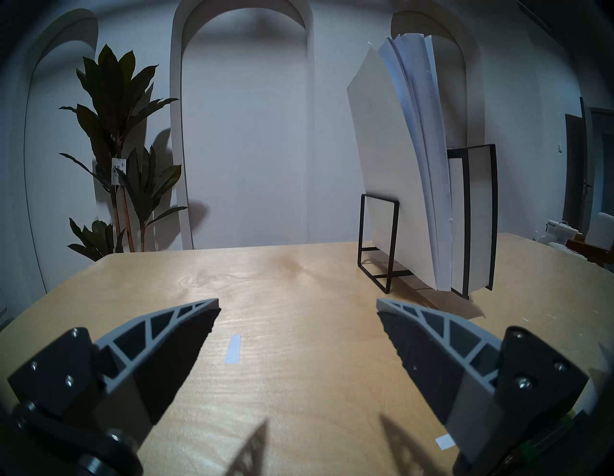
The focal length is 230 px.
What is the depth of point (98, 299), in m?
0.31
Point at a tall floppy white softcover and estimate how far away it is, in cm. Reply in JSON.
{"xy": [389, 162], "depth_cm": 30.2}
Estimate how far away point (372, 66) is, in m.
0.24
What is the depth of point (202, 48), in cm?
125.0
